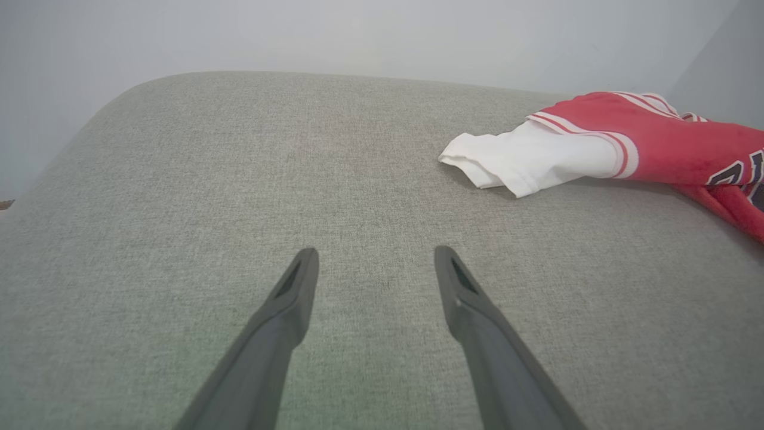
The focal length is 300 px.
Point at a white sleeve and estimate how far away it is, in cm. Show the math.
Position in the image: (529, 159)
Edges: (462, 171), (607, 141)
Span in pixels = √((607 − 462)² + (171 − 141)²) = 148 px
True span ≈ 10.7 cm
Distance from the camera = focal length × true span ÷ span in pixels = 300 × 10.7 ÷ 148 = 21.7 cm
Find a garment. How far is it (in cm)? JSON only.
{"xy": [609, 135], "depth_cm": 21.0}
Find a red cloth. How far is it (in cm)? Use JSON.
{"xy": [699, 154], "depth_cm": 20.7}
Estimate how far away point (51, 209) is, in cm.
19.1
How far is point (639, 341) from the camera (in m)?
0.155
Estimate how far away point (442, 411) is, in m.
0.129
